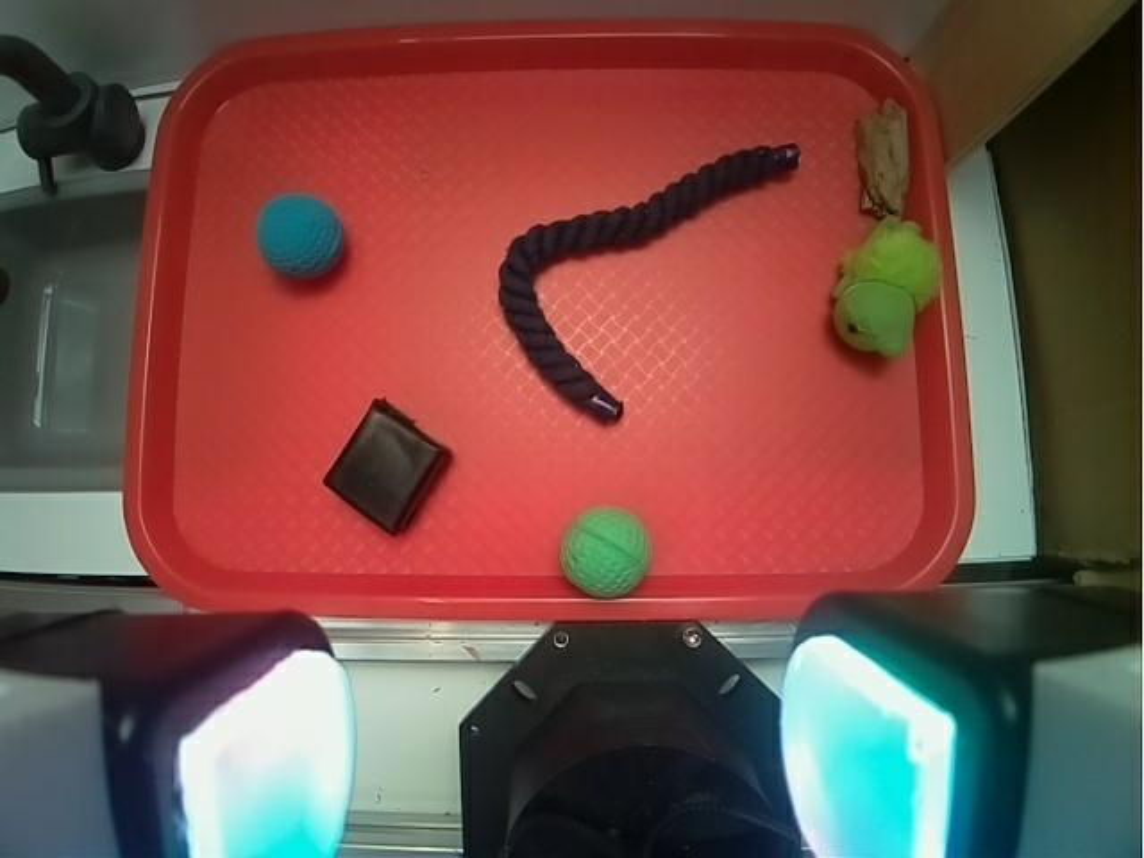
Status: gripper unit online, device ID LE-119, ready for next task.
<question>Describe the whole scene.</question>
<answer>A red tray holds a blue ball, a green ball, a dark twisted rope, a dark square object, a piece of wood and a bright green plush toy. A grey sink with a black tap is on the left, and a wooden surface is at the upper right. Parts of a gripper with glowing pale and turquoise areas show along the bottom.</answer>
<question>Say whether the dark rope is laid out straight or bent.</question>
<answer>Bent</answer>
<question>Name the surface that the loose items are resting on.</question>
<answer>A red plastic tray</answer>
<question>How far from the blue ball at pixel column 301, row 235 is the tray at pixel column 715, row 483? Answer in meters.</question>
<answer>0.228</answer>
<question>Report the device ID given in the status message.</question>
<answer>LE-119</answer>
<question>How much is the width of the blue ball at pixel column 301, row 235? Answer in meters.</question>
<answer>0.039</answer>
